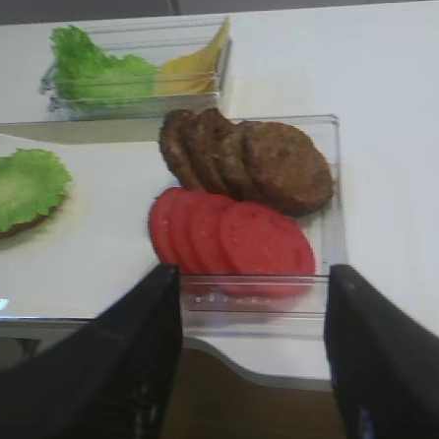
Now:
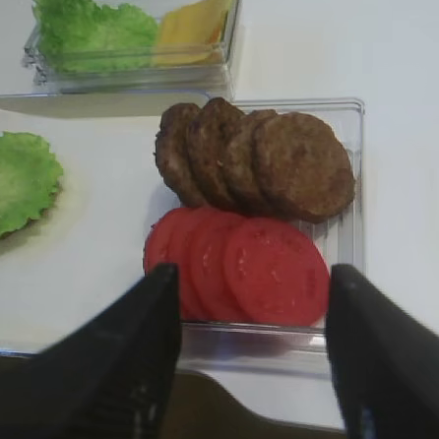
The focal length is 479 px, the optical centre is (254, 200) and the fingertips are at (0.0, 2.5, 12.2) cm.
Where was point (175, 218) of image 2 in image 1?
[175, 194]
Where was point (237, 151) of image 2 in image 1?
[230, 145]
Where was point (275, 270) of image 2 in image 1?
[265, 245]
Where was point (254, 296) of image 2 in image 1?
[247, 263]
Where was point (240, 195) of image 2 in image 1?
[233, 183]
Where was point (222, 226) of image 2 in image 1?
[217, 205]
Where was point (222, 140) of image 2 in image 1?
[217, 140]
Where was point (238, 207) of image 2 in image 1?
[230, 193]
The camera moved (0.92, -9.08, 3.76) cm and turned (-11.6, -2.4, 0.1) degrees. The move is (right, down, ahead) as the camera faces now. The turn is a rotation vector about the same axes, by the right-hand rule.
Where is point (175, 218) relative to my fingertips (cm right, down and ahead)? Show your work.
Match in image 1: (175, 194)
Lens distortion: small
Corrected for the turn = (175, 194) rotated by (11.6, 2.4, -0.1) degrees = (194, 96)
Disparity in y = 96 - 218 = -122 px
Pixels from centre = 96 - 200 = -104 px
Depth = (focal length * move down - pixels from centre * move ahead) / disparity = (479 * (-9.08) - (-104) * 3.76) / (-122) = (-4349.32 - (-391.04)) / (-122) = -3958.28 / (-122) = 32.4 cm
Right of the camera = (x - centre x) * depth / focal length = (175 - 254) * 32.4 / 479 = -5.3 cm
Down from the camera = (y - centre y) * depth / focal length = (218 - 200) * 32.4 / 479 = 1.2 cm
From the fingertips = (right, down, depth) - fingertips = (-5.3, 1.2, 32.4) - (0.0, 2.5, 12.2) = (-5.3, -1.3, 20.2) cm
Between the fingers? no
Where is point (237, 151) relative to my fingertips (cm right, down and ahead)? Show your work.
Match in image 1: (230, 145)
Lens distortion: small
Corrected for the turn = (230, 145) rotated by (11.6, 2.4, -0.1) degrees = (249, 43)
Disparity in y = 43 - 151 = -108 px
Pixels from centre = 43 - 200 = -157 px
Depth = (focal length * move down - pixels from centre * move ahead) / disparity = (479 * (-9.08) - (-157) * 3.76) / (-108) = (-4349.32 - (-590.32)) / (-108) = -3759 / (-108) = 34.8 cm
Right of the camera = (x - centre x) * depth / focal length = (237 - 254) * 34.8 / 479 = -1.2 cm
Down from the camera = (y - centre y) * depth / focal length = (151 - 200) * 34.8 / 479 = -3.6 cm
From the fingertips = (right, down, depth) - fingertips = (-1.2, -3.6, 34.8) - (0.0, 2.5, 12.2) = (-1.2, -6.1, 22.6) cm
Between the fingers? no
